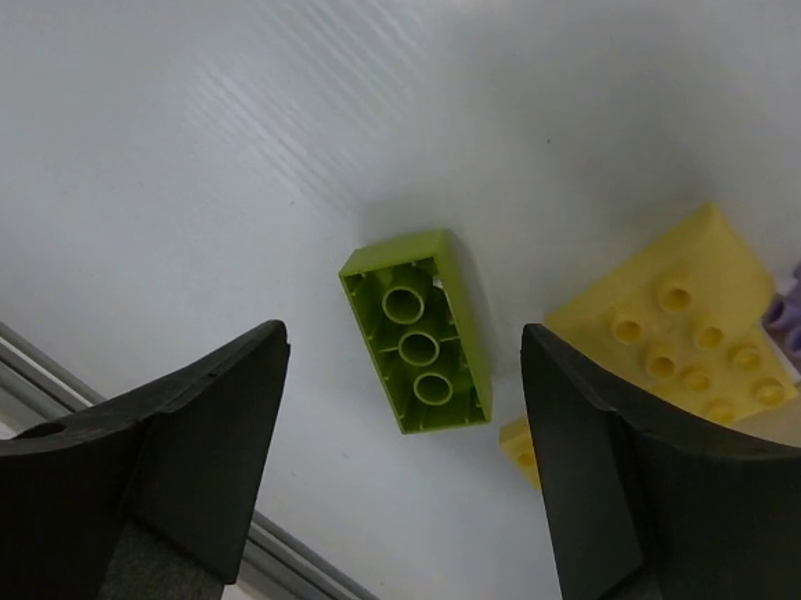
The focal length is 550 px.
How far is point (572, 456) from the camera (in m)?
0.096
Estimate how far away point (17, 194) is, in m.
0.197
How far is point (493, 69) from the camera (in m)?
0.153
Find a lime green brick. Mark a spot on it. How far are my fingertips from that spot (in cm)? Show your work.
Where the fingertips would meet: at (401, 334), depth ≈ 14.9 cm
Lime green brick: at (403, 282), depth ≈ 16.2 cm
Forward = object depth - fingertip depth = 16.2 - 14.9 = 1.3 cm
Right of the fingertips ≈ 0.0 cm
Down from the fingertips ≈ -1.4 cm
Straight-line distance = sqrt(forward^2 + right^2 + down^2) = sqrt(1.3^2 + 0.0^2 + (-1.4)^2) = 1.9 cm
